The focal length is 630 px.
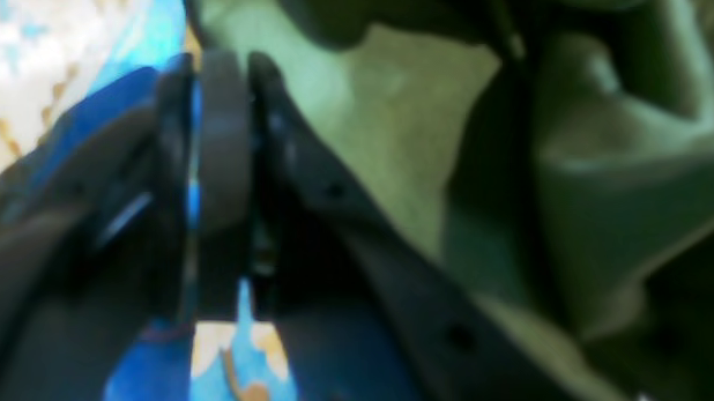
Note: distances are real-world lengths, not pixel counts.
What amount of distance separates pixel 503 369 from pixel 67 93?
75 millimetres

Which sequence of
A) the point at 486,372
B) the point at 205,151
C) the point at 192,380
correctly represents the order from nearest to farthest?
1. the point at 486,372
2. the point at 205,151
3. the point at 192,380

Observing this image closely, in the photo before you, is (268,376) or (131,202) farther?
(268,376)

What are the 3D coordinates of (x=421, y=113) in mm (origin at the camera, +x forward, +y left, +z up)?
(153, -14, 21)

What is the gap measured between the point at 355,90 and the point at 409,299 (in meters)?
0.078

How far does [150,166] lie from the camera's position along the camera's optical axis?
86 mm

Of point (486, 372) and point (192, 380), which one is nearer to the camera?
point (486, 372)

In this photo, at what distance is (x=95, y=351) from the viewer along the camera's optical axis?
8.2 centimetres

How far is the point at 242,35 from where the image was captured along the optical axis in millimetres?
117

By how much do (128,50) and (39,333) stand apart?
5.7 cm

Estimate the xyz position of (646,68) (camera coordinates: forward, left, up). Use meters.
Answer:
(0.156, -0.063, 0.030)

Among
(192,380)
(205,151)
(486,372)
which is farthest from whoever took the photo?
(192,380)

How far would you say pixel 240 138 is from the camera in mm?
94

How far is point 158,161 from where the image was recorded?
87mm

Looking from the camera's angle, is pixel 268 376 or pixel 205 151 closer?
pixel 205 151

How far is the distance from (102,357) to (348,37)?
85mm

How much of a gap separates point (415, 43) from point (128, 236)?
0.091 meters

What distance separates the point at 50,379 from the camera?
0.227 feet

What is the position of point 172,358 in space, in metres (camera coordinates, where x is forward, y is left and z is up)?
(0.115, 0.034, -0.029)

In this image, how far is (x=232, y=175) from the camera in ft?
0.301

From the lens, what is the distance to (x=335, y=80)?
136mm

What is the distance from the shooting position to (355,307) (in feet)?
0.252
